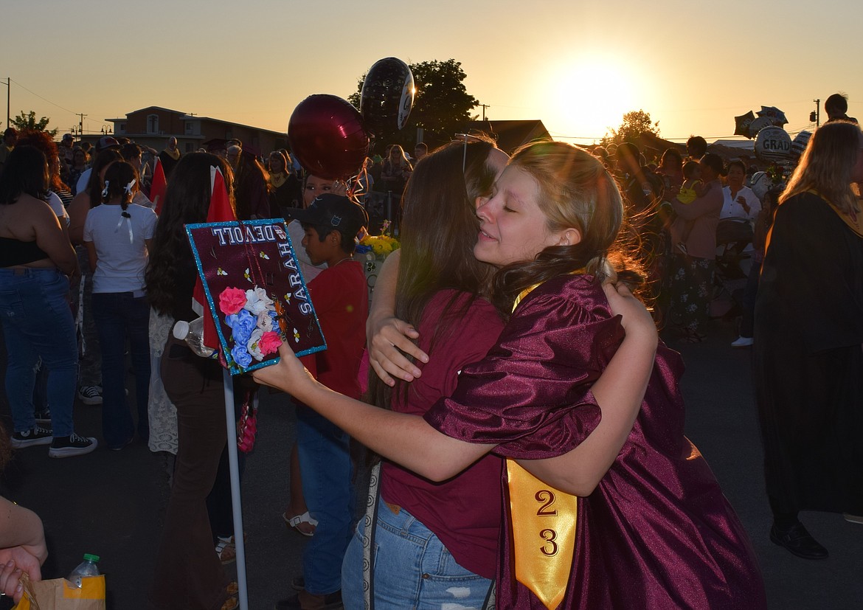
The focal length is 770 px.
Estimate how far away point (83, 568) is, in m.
1.810
